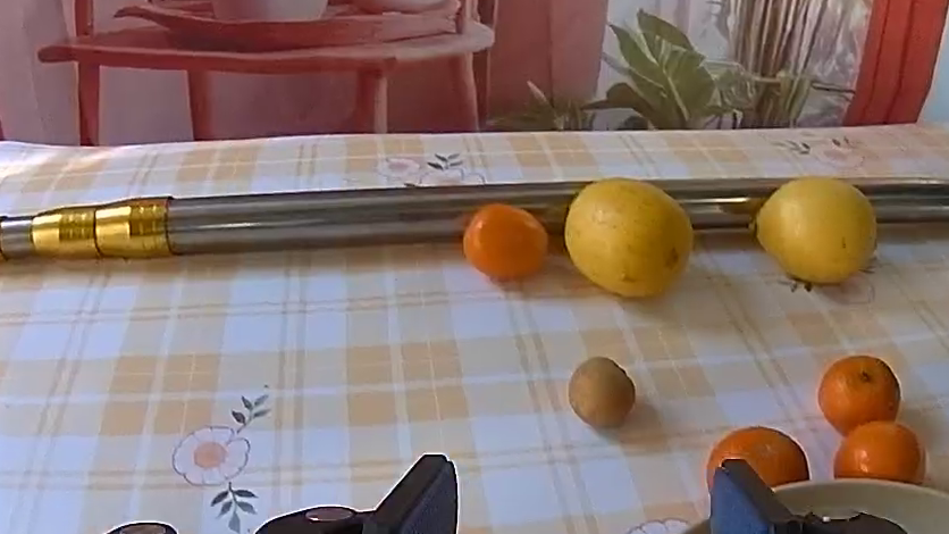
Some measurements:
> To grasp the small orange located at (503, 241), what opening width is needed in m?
0.041 meters
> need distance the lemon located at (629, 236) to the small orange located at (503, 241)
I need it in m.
0.061 meters
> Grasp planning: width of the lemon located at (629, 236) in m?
0.059 meters
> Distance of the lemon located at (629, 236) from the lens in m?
0.380 meters
